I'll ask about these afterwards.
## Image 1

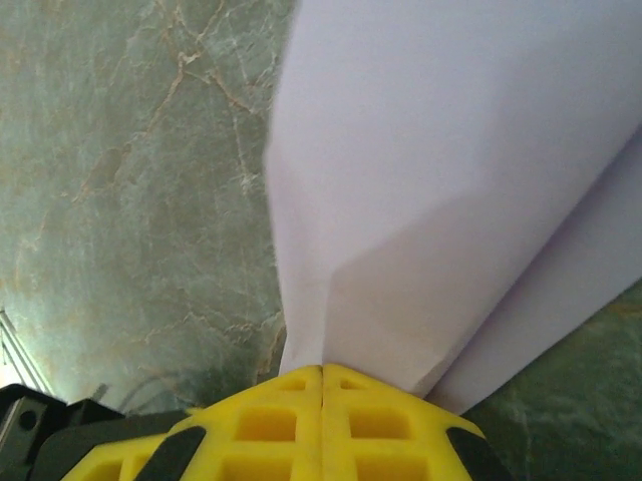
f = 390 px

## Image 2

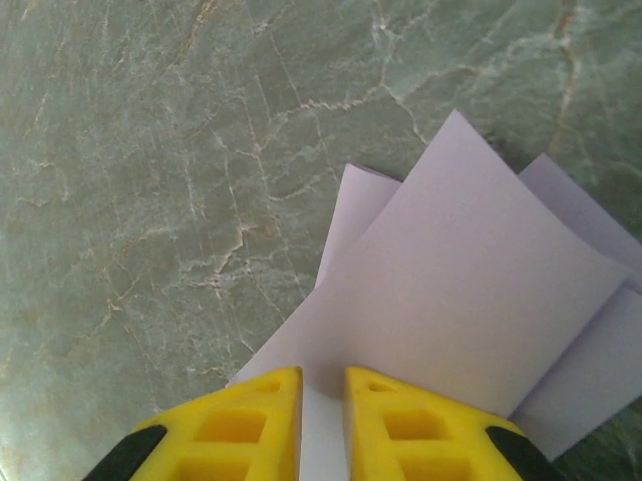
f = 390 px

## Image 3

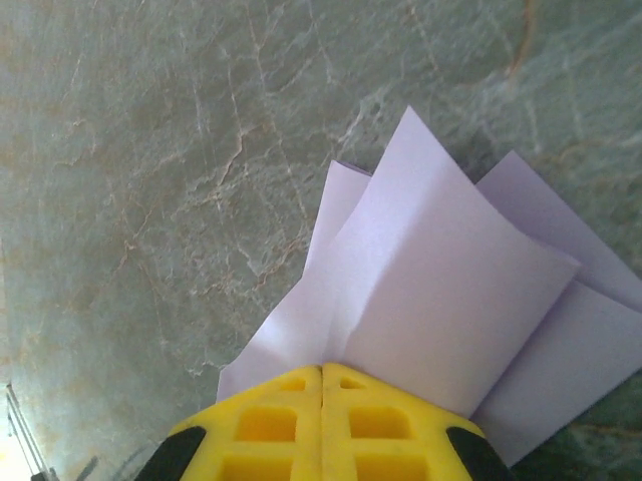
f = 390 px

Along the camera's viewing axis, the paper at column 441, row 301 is 6.9 centimeters out.
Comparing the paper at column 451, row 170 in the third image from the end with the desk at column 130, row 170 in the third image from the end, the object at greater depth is the desk.
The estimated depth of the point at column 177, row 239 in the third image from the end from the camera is 14.9 centimeters.
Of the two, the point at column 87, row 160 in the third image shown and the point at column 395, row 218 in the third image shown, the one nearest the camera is the point at column 395, row 218 in the third image shown.
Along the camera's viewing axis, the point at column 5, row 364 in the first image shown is 50.9 centimeters out.
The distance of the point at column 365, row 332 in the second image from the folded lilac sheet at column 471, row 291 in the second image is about 2.6 centimeters.
